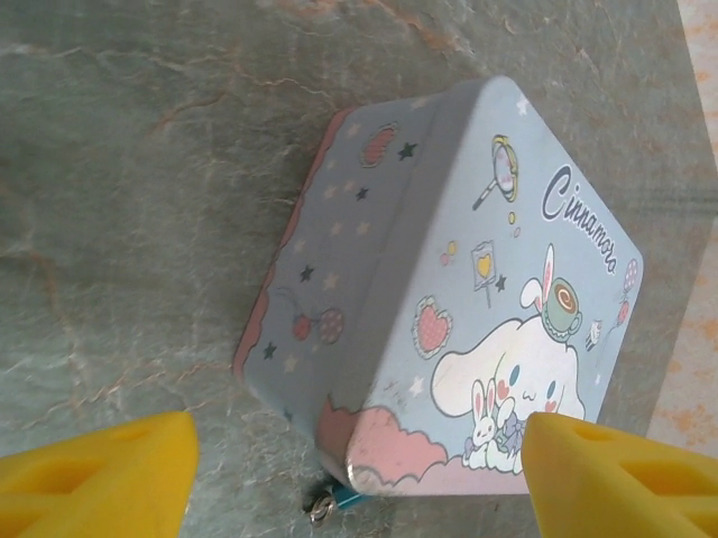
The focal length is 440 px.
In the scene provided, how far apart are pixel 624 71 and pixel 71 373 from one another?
424 mm

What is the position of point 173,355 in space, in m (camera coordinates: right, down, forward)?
(-0.064, 0.031, 0.156)

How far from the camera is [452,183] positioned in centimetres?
12.3

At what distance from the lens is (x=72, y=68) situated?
0.407ft

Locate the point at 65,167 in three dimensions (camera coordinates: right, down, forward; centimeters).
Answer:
(-8.3, -3.0, 12.7)

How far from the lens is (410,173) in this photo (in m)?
0.13

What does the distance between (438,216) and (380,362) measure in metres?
0.04

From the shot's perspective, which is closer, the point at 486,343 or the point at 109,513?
the point at 109,513

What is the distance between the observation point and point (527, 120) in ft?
0.46

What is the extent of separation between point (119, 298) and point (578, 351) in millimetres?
186

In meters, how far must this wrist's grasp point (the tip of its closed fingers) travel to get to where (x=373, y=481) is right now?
0.04

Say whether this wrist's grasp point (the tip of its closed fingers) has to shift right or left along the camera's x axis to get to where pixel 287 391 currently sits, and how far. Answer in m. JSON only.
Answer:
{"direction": "left", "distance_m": 0.022}

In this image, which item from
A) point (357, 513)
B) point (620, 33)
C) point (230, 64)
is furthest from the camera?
point (620, 33)

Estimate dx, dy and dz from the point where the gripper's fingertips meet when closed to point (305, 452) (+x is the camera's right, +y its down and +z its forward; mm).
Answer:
(-23, 50, 110)

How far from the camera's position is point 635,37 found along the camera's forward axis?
14.04 inches

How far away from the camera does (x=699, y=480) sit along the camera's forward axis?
0.07 metres

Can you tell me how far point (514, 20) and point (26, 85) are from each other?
24.2 centimetres

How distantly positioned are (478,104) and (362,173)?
0.145 ft

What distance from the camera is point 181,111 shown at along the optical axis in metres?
0.14

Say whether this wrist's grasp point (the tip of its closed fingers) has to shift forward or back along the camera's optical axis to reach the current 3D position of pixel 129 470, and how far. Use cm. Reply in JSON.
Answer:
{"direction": "back", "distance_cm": 2.5}

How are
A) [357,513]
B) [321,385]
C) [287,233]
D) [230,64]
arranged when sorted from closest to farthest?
[321,385]
[230,64]
[287,233]
[357,513]

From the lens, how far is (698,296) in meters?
0.67

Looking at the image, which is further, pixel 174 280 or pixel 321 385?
pixel 174 280

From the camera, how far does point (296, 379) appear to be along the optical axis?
0.456 ft

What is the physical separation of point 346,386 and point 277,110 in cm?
10.6

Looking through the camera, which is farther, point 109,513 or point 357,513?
point 357,513

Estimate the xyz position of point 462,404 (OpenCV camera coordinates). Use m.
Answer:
(0.036, 0.044, 0.144)
